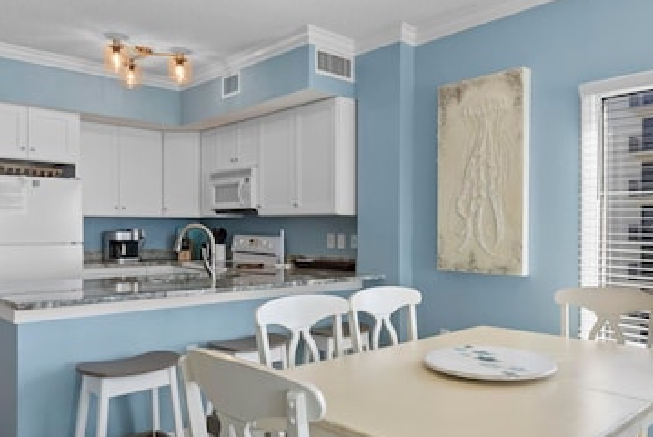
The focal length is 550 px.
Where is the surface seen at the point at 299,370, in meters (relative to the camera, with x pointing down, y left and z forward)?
(0.51, 0.09, 1.84)

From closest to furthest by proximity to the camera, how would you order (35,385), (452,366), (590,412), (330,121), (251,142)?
(590,412), (452,366), (35,385), (330,121), (251,142)

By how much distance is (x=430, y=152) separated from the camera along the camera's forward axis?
3.81m

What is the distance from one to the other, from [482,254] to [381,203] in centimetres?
89

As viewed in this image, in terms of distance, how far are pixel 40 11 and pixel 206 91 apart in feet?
5.12

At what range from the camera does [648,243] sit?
112 inches

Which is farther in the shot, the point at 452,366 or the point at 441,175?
the point at 441,175

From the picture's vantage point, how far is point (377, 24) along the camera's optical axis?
3.82 m

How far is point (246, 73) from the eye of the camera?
4.51m

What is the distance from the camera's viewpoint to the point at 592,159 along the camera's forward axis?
9.85 ft

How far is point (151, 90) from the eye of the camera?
5143 millimetres

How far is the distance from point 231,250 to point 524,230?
3133 millimetres

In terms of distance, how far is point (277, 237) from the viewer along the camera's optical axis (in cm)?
495

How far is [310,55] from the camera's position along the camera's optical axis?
3.95 metres

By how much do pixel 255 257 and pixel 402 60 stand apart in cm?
224

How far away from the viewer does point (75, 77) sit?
472 centimetres

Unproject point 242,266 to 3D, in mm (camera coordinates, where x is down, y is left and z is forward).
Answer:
(454, 772, 5157)

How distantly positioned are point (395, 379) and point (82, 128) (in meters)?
4.41

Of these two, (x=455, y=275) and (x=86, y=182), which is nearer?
(x=455, y=275)

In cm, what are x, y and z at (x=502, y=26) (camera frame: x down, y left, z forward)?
(-118, -109, 341)

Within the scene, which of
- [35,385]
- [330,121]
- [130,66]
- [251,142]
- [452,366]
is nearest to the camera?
[452,366]

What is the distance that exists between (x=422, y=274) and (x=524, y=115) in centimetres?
128

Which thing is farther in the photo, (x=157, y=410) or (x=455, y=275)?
(x=455, y=275)
